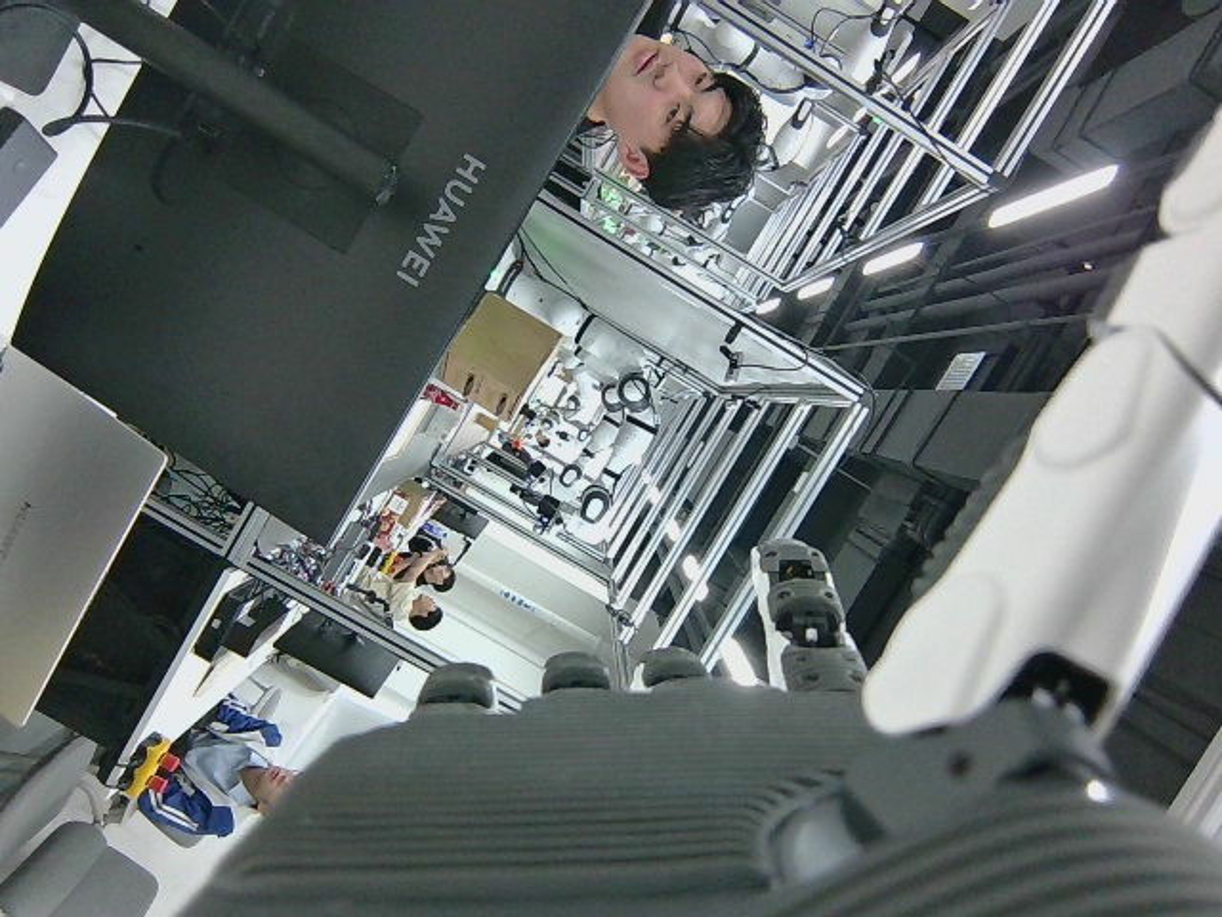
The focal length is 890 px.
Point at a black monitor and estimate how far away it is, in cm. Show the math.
Position in the image: (289, 249)
Endpoints: (147, 75), (486, 275)
Size in pixels = √((486 - 147)² + (275 - 75)²) = 394 px
Real size ≈ 31.5 cm
Distance = focal length · real size / size in pixels = 890 · 31.5 / 394 = 71.2 cm
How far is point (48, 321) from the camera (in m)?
0.728
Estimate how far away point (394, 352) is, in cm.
68.2
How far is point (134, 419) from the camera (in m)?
0.722
